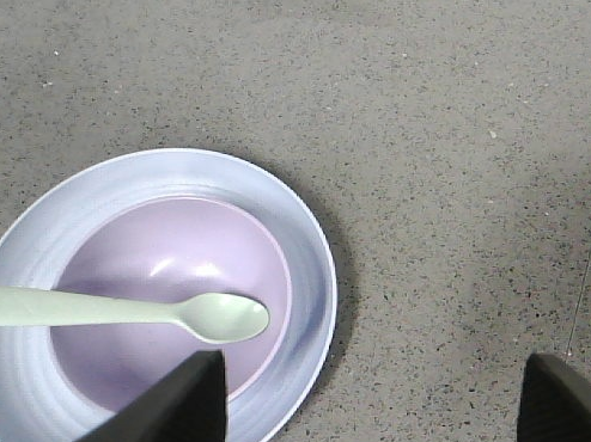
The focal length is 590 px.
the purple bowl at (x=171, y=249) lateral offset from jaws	left by 5 inches
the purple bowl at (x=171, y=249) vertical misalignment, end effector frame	down by 3 inches
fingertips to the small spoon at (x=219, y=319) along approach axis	9 inches
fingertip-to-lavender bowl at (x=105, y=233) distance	11 inches
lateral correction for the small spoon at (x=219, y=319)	left by 4 inches
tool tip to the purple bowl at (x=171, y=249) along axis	10 inches
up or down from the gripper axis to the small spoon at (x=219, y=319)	down
